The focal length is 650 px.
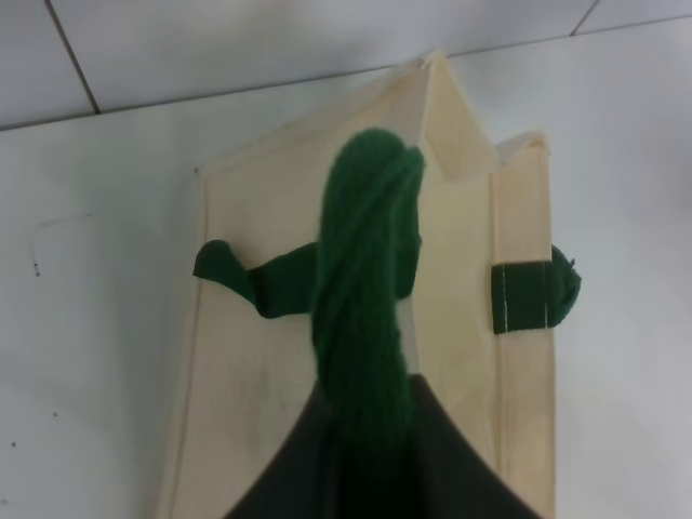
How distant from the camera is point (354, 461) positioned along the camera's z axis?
0.309ft

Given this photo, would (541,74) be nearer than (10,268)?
No

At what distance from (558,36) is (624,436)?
0.279m

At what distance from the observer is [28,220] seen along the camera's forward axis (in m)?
0.340

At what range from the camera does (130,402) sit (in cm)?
32.7

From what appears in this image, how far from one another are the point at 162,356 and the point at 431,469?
0.271 meters

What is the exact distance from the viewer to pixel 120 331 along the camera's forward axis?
33.5cm

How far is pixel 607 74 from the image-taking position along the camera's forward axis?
48.0 centimetres

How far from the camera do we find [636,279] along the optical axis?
44.9 cm

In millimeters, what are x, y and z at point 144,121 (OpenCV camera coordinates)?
(-115, -79, 367)

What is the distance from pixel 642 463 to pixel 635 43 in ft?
0.983

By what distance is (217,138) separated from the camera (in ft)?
1.232

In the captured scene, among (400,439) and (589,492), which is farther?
(589,492)

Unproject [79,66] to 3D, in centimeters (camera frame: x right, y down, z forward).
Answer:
(-13.6, -9.9, 33.1)

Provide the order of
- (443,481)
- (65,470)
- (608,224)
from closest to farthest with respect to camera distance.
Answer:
(443,481)
(65,470)
(608,224)

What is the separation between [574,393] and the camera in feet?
1.371

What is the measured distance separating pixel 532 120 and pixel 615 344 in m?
0.162
